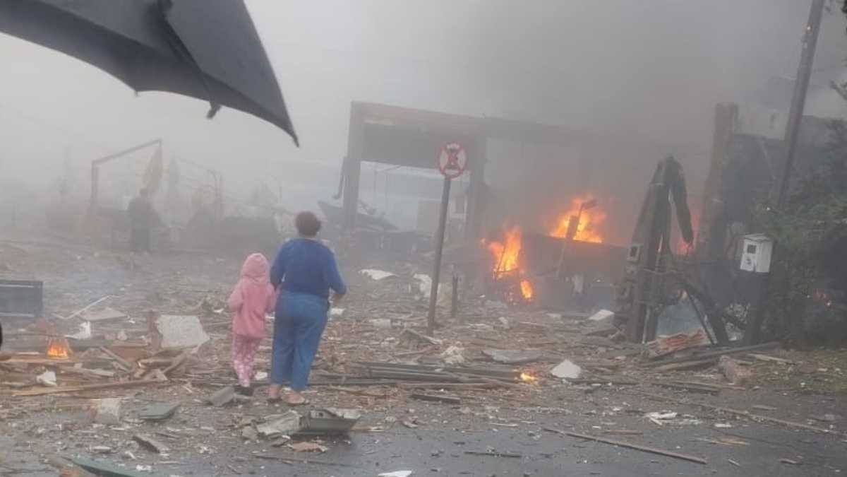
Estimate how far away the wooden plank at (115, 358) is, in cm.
787.9
